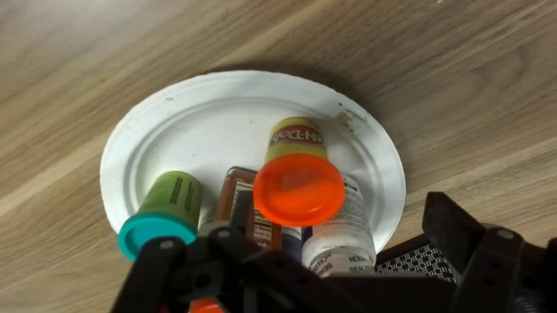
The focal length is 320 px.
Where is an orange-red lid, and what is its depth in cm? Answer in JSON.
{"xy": [298, 185], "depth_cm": 17.5}
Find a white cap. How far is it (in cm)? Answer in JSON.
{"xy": [345, 259], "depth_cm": 17.7}
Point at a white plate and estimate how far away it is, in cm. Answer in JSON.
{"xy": [194, 131], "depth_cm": 21.7}
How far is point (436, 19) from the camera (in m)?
0.176
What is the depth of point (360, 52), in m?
0.187
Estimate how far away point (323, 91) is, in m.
0.180
